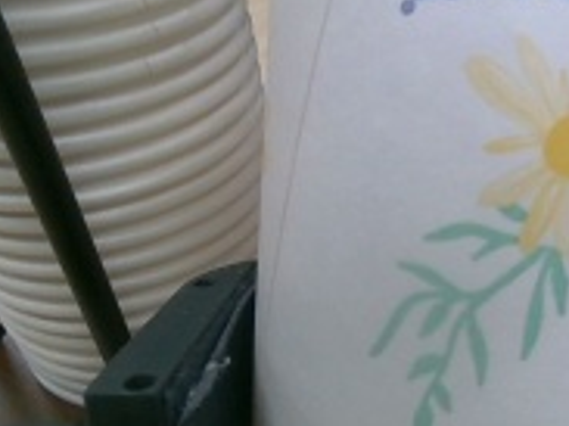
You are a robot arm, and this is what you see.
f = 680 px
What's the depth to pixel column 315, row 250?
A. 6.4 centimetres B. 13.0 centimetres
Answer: A.
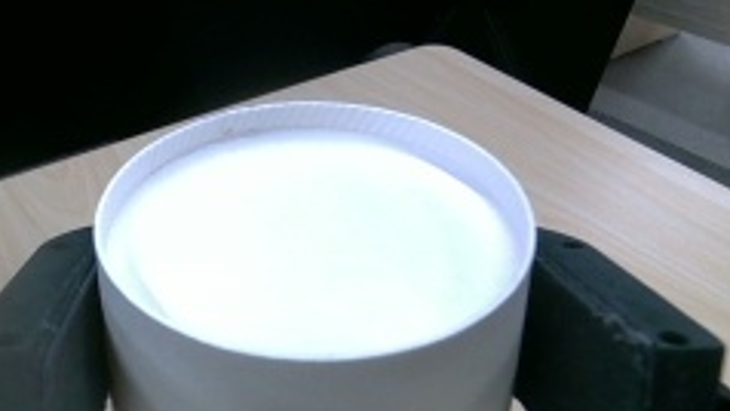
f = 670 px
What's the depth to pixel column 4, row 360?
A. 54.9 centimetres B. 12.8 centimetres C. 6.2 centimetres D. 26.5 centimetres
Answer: C.
